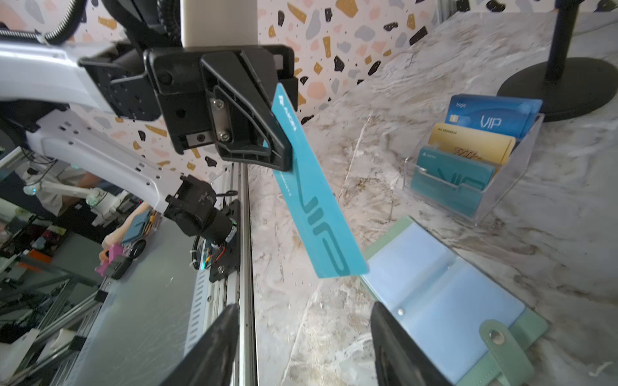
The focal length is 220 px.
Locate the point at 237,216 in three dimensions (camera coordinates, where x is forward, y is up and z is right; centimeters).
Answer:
(51.0, -5.8, -15.9)

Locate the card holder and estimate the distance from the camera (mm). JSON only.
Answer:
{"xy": [444, 301], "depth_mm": 222}

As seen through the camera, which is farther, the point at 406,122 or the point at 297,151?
the point at 406,122

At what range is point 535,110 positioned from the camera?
227 millimetres

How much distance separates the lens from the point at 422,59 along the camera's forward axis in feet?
1.730

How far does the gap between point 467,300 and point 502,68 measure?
15.50 inches

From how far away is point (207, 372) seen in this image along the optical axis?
0.213 feet

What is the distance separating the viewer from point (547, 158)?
0.856 ft

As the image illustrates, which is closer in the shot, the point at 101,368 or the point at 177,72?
the point at 177,72

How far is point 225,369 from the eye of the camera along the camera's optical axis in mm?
79

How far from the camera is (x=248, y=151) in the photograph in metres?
0.137

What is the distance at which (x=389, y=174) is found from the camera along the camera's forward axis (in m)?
0.368

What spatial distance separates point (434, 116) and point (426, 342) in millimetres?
342

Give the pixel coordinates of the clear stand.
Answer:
(508, 186)

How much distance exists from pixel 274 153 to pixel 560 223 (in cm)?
29.8

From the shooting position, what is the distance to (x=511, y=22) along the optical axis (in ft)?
1.445

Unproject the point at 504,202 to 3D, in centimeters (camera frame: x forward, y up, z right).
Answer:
(25.5, -1.3, 23.6)

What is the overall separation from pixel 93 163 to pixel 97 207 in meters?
1.062

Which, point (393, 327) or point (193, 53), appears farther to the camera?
point (193, 53)
